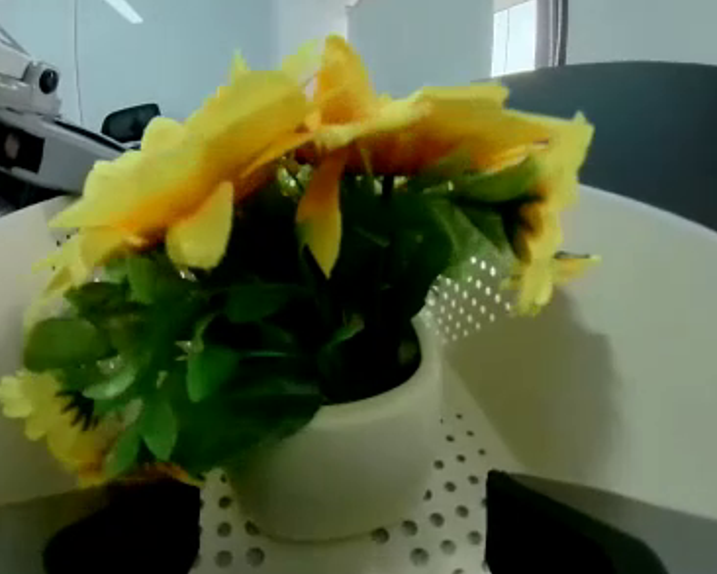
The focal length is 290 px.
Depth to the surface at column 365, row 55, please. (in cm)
120.6 cm

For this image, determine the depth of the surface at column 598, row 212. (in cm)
10.0 cm

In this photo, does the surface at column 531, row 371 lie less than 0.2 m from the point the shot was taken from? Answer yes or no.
Yes

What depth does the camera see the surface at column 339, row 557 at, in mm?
94 mm

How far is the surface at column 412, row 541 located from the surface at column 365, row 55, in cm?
160.4 cm

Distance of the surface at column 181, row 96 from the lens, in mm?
1368 mm

